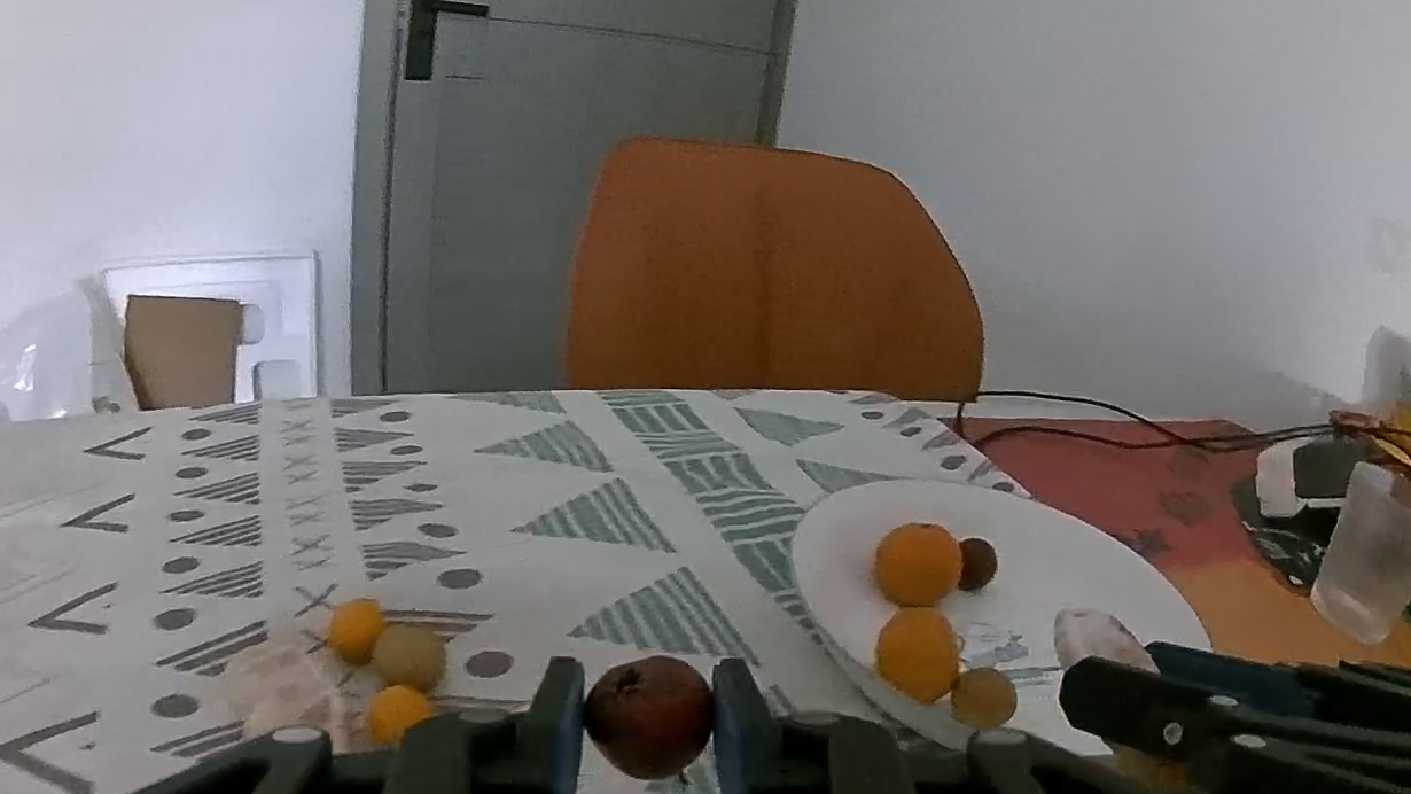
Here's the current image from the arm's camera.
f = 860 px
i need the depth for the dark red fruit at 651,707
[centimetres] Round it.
13 cm

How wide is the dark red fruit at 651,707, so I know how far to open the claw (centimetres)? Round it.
2 cm

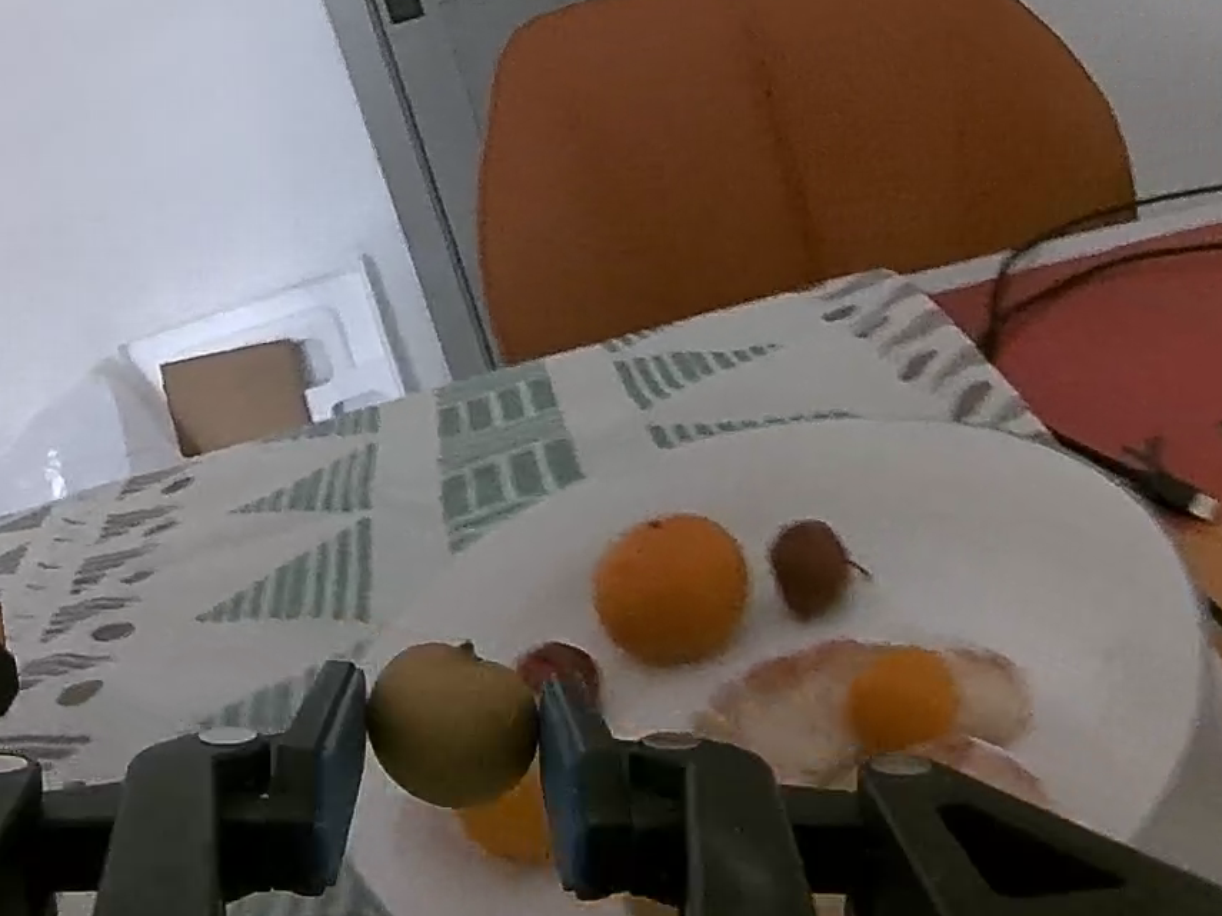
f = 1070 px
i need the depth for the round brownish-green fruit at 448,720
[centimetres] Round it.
12 cm

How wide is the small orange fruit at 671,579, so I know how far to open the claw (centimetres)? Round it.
4 cm

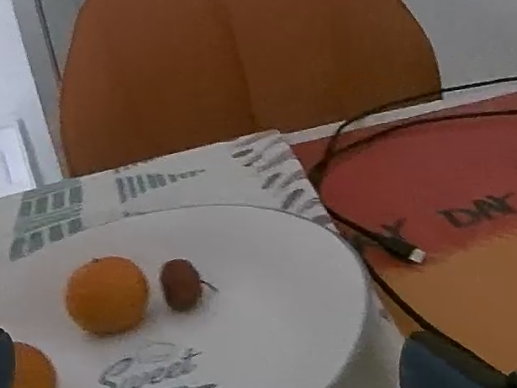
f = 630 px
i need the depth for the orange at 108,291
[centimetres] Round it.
31 cm

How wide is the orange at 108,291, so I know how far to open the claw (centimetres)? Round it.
4 cm

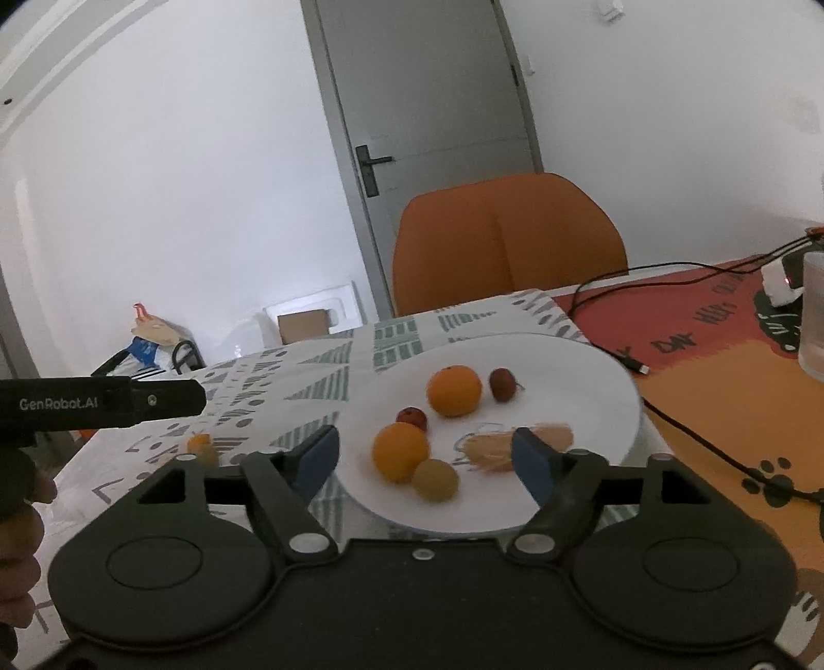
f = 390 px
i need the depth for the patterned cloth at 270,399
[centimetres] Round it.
39 cm

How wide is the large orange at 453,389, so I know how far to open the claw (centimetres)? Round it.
4 cm

